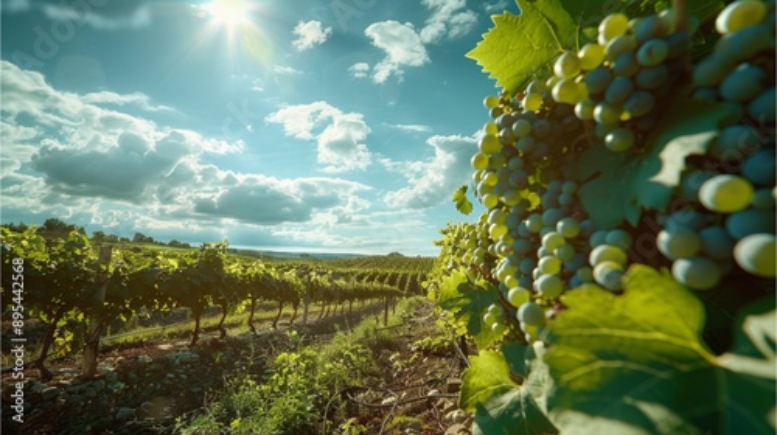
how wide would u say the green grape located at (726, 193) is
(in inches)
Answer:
0.5 inches
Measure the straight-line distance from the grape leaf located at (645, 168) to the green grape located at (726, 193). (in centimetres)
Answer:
4.4 centimetres
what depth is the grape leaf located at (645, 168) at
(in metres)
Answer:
0.209 metres
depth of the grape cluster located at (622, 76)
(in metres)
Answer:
0.213 metres
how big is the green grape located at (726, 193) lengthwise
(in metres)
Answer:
0.018 metres
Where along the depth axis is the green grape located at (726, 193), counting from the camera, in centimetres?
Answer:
16.8 centimetres
